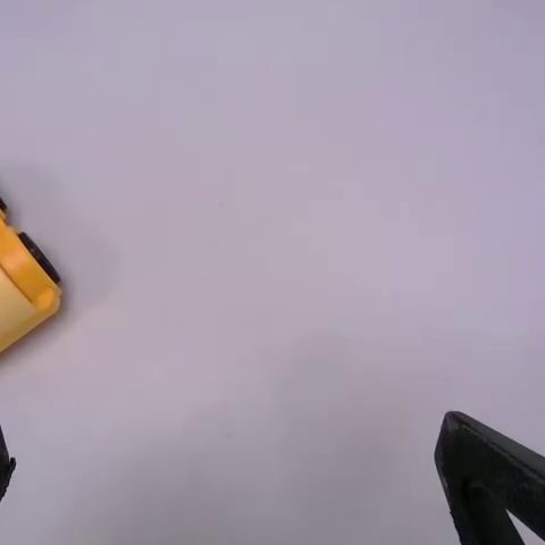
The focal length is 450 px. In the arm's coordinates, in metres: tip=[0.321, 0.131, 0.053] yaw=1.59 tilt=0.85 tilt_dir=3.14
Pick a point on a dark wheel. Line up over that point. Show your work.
Dark wheel: pixel (34, 250)
Spot straight below the gripper: (218, 452)
Gap right in the picture ≈ -0.076 m
Gap up in the picture ≈ 0.076 m
Picture right, in the arm's axes = (cos(yaw), sin(yaw)) = (cos(1.59), sin(1.59)) = (-0.019, 1.000)
Picture up, in the arm's axes = (-sin(yaw), cos(yaw)) = (-1.000, -0.019)
Move = gap right · picture right + gap up · picture up = -0.076 · (-0.019, 1.000) + 0.076 · (-1.000, -0.019) = (-0.075, -0.077) m
Goal = tip + move = (0.321, 0.131) + (-0.075, -0.077) = (0.246, 0.054) m
Length of the move = √((-0.075)² + (-0.077)²) = 0.107 m
Lined up to begin with (within 0.02 m)? 0.107 ≥ 0.02, so no
